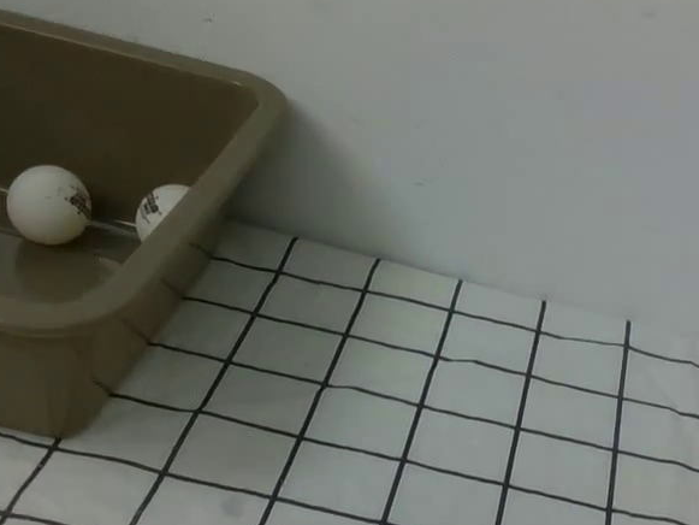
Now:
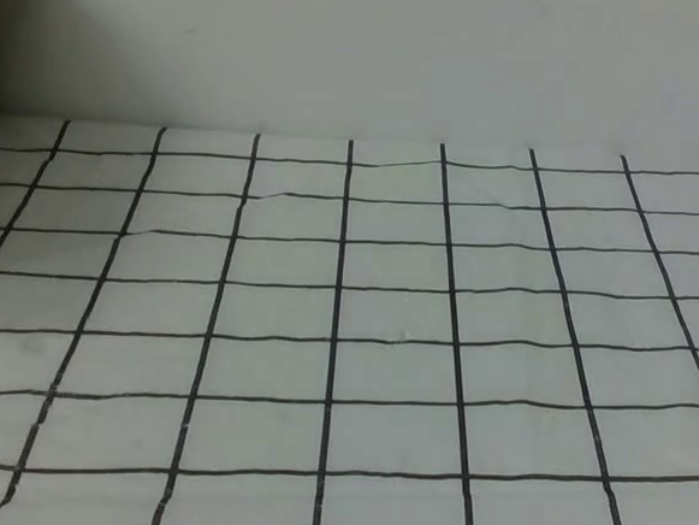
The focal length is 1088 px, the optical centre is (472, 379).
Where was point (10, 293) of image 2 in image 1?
[221, 440]
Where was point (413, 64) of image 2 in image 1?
[617, 250]
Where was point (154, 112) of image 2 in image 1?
[371, 240]
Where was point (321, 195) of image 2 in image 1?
[506, 368]
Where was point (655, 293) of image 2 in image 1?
out of view
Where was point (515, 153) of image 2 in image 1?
[696, 345]
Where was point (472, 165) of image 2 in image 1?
[653, 354]
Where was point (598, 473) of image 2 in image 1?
out of view
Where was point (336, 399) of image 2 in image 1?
out of view
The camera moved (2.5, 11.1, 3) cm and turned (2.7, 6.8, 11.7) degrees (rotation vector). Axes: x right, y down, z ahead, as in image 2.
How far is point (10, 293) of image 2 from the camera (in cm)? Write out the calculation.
Same point in image 1: (221, 440)
Lens distortion: small
Without the rotation = (221, 440) rotated by (-2.7, -6.8, -11.7) degrees = (104, 560)
Parallax in y = 560 - 293 = 267 px
Pixels from centre = 560 - 379 = 181 px
Depth = (focal length × move down - pixels from centre × move ahead) / parallax = (1088 × 11.1 - 181 × 3) / 267 = (12076.8 - 543) / 267 = 11533.8 / 267 = 43.2 cm
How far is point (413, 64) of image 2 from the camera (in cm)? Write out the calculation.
Same point in image 1: (617, 250)
Lens distortion: small
Without the rotation = (617, 250) rotated by (-2.7, -6.8, -11.7) degrees = (464, 289)
Parallax in y = 289 - 64 = 225 px
Pixels from centre = 289 - 379 = -90 px
Depth = (focal length × move down - pixels from centre × move ahead) / parallax = (1088 × 11.1 - (-90) × 3) / 225 = (12076.8 - (-270)) / 225 = 12346.8 / 225 = 54.9 cm
